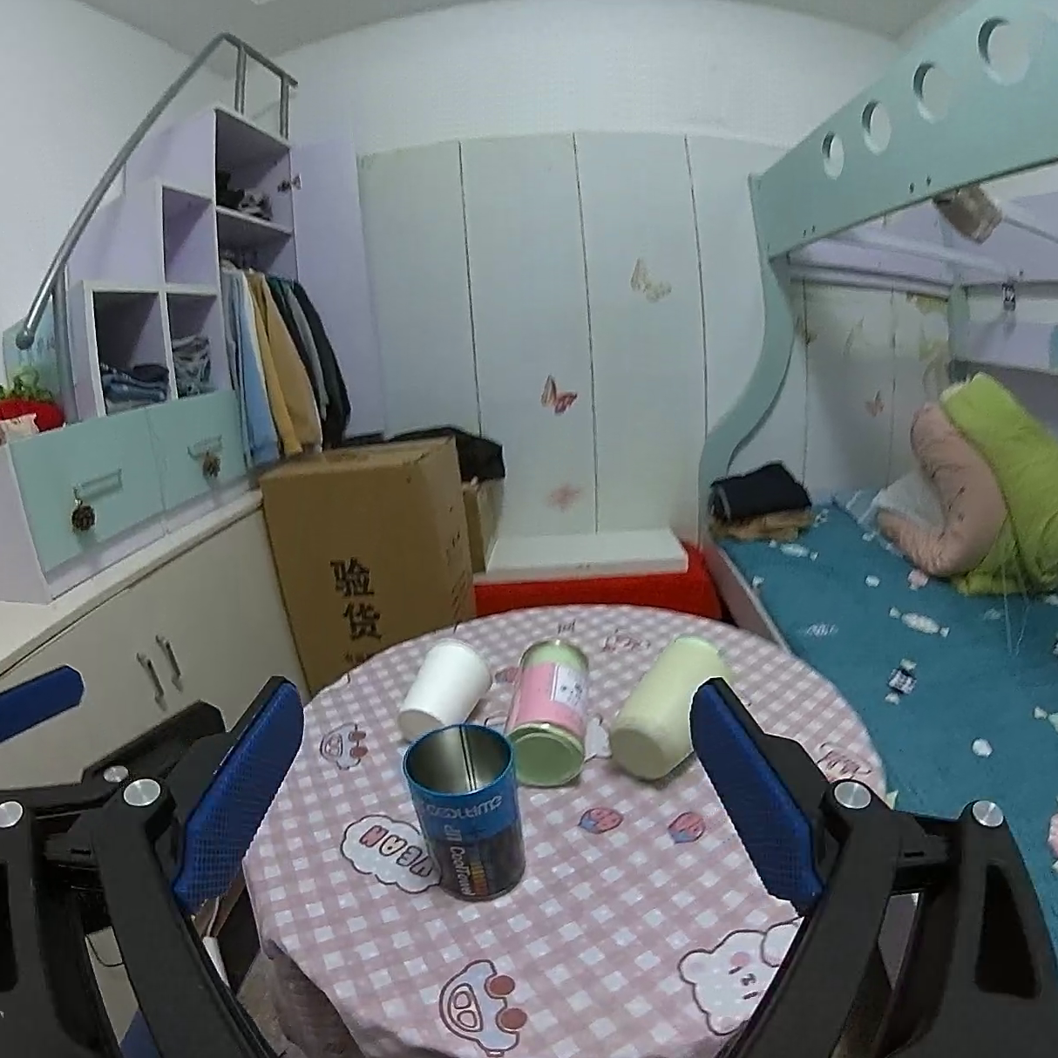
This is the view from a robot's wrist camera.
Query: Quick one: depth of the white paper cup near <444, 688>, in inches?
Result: 18.7 in.
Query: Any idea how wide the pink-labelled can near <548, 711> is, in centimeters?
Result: 6.2 cm.
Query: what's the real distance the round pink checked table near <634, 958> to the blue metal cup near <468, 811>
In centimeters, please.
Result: 14.5 cm.
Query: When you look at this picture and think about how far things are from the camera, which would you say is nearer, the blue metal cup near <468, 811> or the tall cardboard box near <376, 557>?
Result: The blue metal cup.
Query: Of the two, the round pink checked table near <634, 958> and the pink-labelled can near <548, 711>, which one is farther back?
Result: The pink-labelled can.
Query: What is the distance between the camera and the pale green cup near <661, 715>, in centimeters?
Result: 38.2 cm.
